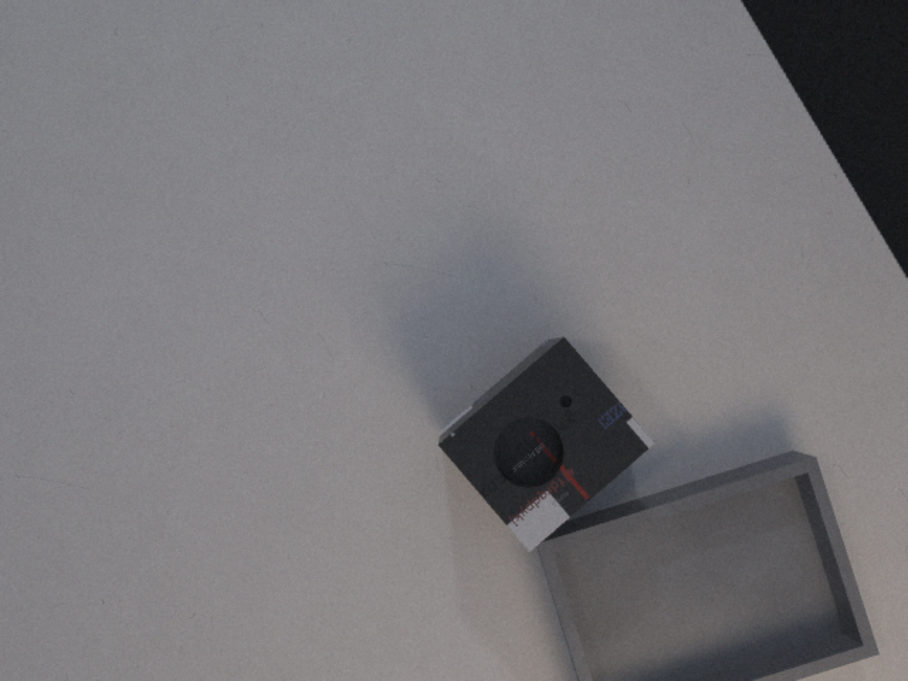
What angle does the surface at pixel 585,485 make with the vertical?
90°
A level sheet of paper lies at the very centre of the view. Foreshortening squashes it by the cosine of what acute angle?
1°
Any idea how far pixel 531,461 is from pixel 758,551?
5 inches
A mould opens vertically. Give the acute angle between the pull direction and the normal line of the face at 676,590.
0°
